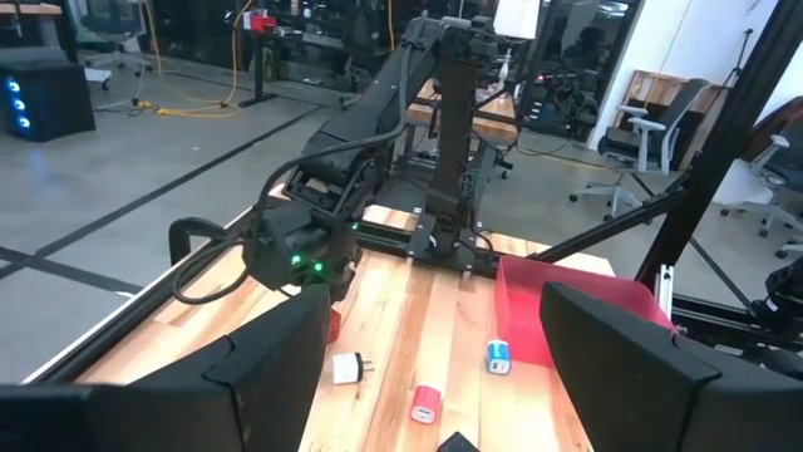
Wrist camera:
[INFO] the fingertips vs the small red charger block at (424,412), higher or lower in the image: Higher.
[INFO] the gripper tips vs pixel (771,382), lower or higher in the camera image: Higher.
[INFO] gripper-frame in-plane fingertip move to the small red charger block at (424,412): Right 13 mm, then down 300 mm.
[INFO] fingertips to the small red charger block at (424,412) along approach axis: 269 mm.
